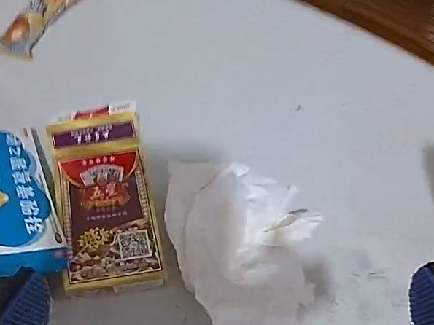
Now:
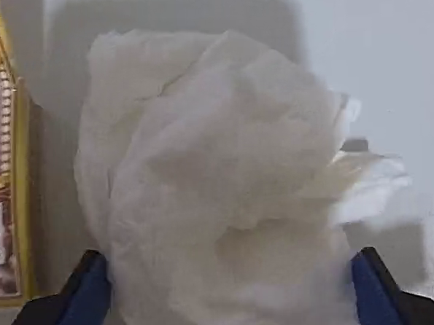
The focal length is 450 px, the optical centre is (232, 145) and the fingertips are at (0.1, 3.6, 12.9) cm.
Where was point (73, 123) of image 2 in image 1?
[168, 197]
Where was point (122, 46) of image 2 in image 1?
[184, 164]
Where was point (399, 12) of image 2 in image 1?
[332, 127]
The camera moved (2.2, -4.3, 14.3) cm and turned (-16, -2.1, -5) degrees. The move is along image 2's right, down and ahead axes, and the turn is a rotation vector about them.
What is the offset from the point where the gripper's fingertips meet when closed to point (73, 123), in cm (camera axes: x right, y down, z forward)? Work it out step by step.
In image 1: (168, 197)
Lens distortion: small
Corrected for the turn = (168, 197) rotated by (16, 2.1, 5) degrees = (186, 66)
Parallax in x = 186 - 73 = 113 px
Pixels from centre = 186 - 232 = -46 px
Depth = (focal length * move right - pixels from centre * move ahead) / parallax = (450 * 2.2 - (-46) * 14.3) / 113 = (990 - (-657.8)) / 113 = 1647.8 / 113 = 14.6 cm
Right of the camera ≈ -5.4 cm
Down from the camera ≈ -0.8 cm
From the fingertips = (right, down, depth) - fingertips = (-5.4, -0.8, 14.6) - (0.1, 3.6, 12.9) = (-5.5, -4.4, 1.7) cm
Would the fingertips close on that exact spot? no
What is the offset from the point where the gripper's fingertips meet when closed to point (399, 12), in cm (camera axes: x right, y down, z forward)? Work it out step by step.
In image 1: (332, 127)
Lens distortion: too large to triangulate
Depth ≈ 17.5 cm
Right of the camera ≈ 7.0 cm
Down from the camera ≈ -5.7 cm
From the fingertips = (right, down, depth) - fingertips = (7.0, -5.7, 17.5) - (0.1, 3.6, 12.9) = (6.9, -9.3, 4.6) cm
Would the fingertips close on that exact spot? no
